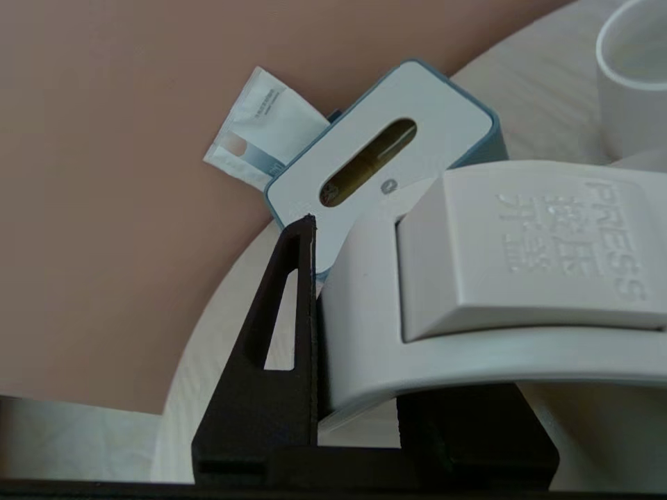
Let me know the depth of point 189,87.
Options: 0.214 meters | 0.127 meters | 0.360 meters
0.360 meters
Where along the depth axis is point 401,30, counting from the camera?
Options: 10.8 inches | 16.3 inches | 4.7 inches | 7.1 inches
16.3 inches
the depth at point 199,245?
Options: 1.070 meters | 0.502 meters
0.502 meters
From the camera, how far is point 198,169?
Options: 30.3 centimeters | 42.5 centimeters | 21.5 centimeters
42.5 centimeters
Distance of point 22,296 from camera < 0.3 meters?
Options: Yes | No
No
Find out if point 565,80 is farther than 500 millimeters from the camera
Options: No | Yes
No
